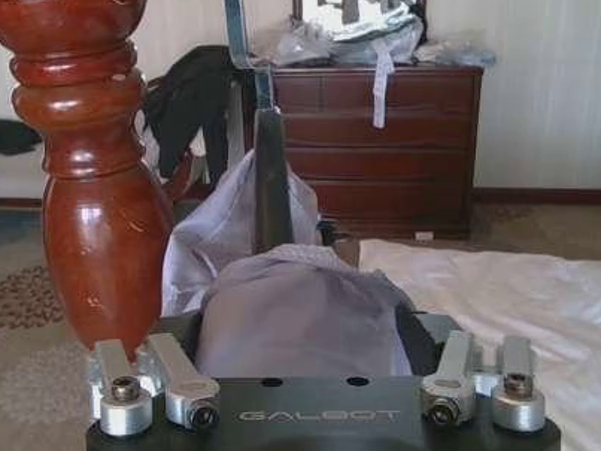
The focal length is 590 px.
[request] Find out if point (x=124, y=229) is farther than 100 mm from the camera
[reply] yes
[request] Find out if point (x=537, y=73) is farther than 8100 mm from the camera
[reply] no
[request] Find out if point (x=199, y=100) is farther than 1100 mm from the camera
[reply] yes
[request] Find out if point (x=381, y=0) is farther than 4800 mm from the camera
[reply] no
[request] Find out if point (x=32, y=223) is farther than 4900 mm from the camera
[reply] no
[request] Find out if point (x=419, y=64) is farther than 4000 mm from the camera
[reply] no
